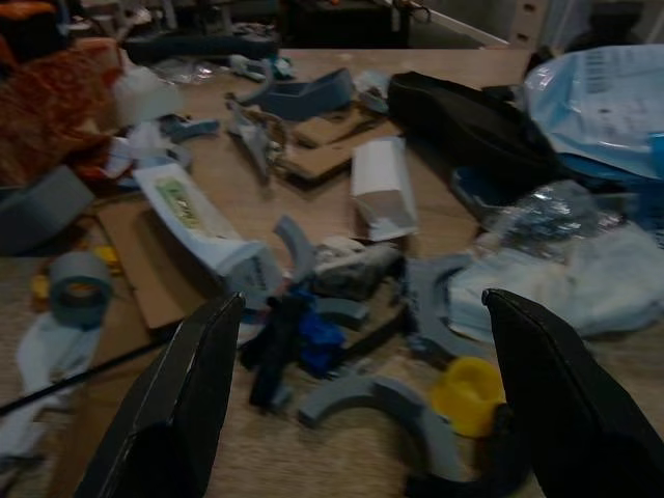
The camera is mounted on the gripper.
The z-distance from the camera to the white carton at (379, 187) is 26.7 cm.
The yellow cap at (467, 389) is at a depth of 17.7 cm.
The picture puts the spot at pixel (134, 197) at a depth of 30.8 cm.
